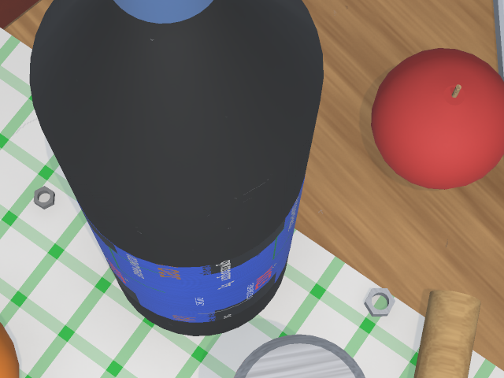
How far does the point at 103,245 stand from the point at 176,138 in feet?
0.44

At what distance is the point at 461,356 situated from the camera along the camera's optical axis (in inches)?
20.29

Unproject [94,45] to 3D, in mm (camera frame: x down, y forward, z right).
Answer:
(-37, 287, -41)

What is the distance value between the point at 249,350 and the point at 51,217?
120 mm

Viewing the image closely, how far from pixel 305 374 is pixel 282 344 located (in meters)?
0.01

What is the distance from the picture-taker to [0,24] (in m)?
1.40

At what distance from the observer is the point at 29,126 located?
57.0 centimetres

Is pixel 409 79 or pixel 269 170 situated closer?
pixel 269 170

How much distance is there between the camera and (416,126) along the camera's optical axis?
51.4 cm

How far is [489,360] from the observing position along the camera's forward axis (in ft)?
1.78

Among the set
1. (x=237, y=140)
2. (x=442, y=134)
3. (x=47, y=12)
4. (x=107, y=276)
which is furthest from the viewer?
(x=107, y=276)

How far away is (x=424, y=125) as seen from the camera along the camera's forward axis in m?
0.51

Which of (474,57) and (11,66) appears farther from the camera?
(11,66)

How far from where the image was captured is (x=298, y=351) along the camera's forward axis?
40.5 cm

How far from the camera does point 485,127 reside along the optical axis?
513mm

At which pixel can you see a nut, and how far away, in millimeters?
(42, 191), 557 millimeters

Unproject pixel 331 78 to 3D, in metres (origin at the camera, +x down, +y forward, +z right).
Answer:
(-0.058, 0.582, 0.042)

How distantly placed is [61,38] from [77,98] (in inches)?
0.70
